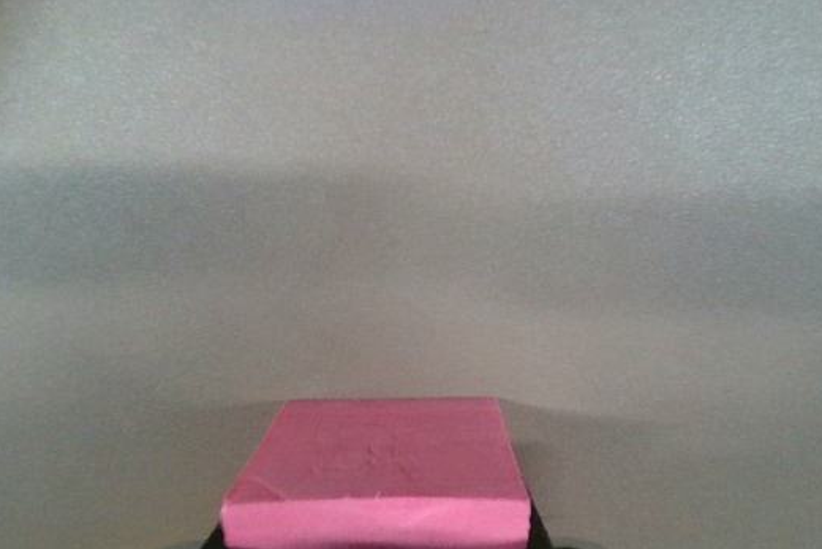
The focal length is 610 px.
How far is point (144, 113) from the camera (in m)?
0.159
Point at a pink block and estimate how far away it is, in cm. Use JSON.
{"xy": [377, 514], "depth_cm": 11.0}
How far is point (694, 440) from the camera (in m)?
0.171
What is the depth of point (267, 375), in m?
0.171
